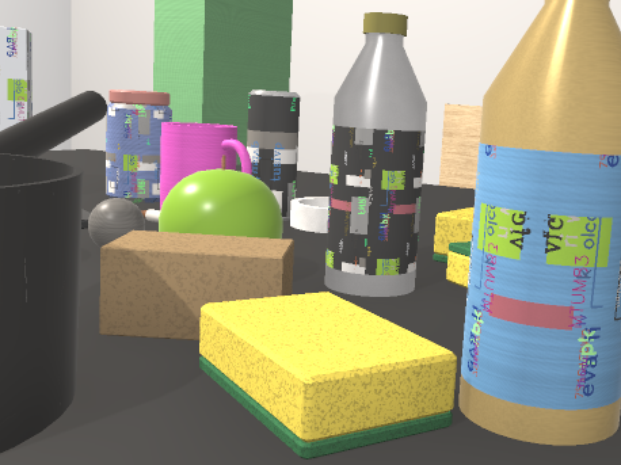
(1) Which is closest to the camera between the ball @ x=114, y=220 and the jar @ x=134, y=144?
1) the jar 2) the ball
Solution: 2) the ball
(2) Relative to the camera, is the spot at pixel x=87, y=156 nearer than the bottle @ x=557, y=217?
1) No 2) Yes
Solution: 1) No
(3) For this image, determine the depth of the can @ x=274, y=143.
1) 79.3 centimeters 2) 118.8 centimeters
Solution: 1) 79.3 centimeters
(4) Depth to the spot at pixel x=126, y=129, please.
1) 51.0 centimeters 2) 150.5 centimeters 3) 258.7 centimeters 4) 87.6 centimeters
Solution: 4) 87.6 centimeters
